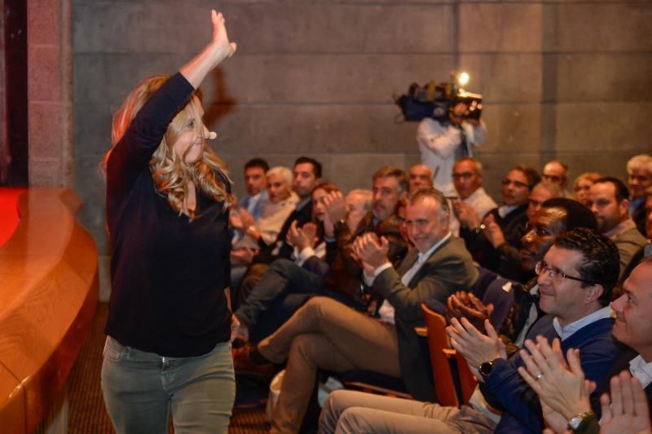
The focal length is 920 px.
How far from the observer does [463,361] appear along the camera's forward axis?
3.62 meters

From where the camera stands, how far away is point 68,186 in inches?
282

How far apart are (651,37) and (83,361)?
20.0 ft

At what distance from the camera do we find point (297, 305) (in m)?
5.39

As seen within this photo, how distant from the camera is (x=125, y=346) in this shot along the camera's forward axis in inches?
98.8

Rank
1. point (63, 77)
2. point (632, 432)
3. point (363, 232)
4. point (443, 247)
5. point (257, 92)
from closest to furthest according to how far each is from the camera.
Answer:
point (632, 432) < point (443, 247) < point (363, 232) < point (63, 77) < point (257, 92)

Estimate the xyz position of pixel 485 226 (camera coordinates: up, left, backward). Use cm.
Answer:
(-6, -103, -592)

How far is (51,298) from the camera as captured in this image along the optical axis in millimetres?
2479

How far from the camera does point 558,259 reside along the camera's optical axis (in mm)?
3133

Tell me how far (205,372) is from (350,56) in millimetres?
6361

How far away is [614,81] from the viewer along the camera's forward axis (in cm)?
890

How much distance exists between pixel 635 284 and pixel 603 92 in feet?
22.0

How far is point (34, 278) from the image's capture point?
2609 millimetres

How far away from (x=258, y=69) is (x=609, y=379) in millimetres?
6301

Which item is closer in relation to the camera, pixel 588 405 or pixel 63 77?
pixel 588 405

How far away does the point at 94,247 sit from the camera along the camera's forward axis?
150 inches

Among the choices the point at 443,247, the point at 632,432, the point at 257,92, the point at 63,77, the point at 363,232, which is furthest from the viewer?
the point at 257,92

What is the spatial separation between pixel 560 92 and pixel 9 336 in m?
7.66

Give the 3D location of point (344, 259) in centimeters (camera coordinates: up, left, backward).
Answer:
(-24, -10, -525)

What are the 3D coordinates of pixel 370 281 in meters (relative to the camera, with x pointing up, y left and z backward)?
(-0.31, -0.22, -4.45)

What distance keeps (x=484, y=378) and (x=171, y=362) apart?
0.99m

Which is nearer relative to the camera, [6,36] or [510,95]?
[6,36]
